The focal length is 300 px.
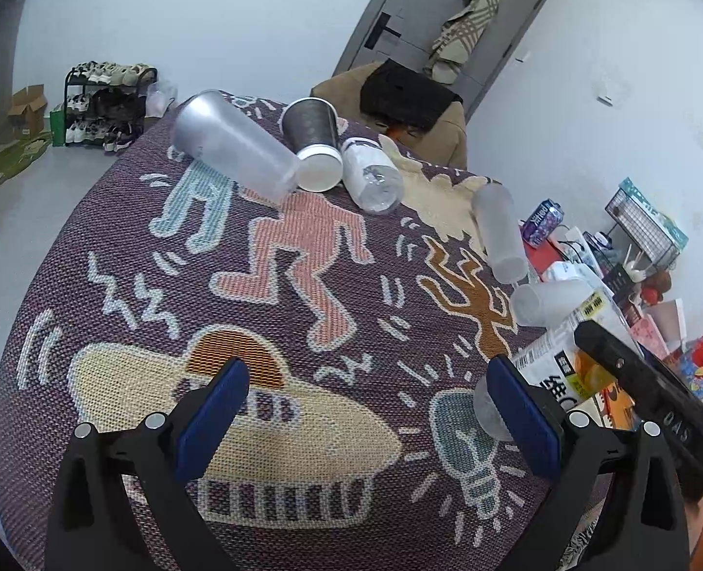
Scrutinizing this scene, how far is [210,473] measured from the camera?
0.138 meters

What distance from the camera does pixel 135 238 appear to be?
20.8cm

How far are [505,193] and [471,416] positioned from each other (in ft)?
1.345

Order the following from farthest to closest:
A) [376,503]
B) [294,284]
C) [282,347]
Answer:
[294,284]
[282,347]
[376,503]

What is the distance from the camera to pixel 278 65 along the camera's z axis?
1289mm

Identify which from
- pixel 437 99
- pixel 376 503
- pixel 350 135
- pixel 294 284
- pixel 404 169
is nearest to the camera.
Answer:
pixel 376 503

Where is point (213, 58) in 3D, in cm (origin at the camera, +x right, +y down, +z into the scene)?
(-79.3, -124.4, 116.8)

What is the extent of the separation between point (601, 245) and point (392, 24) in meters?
1.482

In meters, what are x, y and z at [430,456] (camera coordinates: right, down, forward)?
(0.060, 0.135, 0.201)

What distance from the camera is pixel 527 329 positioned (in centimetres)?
36.5

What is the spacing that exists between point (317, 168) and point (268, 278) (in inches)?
6.36

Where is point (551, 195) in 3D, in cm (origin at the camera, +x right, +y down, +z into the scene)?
(85.9, -38.1, 103.6)

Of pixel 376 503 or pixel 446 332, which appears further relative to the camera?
pixel 446 332

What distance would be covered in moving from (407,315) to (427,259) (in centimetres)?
10.9

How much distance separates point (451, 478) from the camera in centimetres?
19.3

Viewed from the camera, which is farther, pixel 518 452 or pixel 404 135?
pixel 404 135

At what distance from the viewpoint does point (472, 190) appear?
560mm

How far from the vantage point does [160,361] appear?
0.167 m

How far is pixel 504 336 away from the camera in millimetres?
332

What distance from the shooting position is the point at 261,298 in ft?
0.771

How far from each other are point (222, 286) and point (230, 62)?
168.0cm

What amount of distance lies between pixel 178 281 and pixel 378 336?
17.6 centimetres

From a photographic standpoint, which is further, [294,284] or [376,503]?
[294,284]
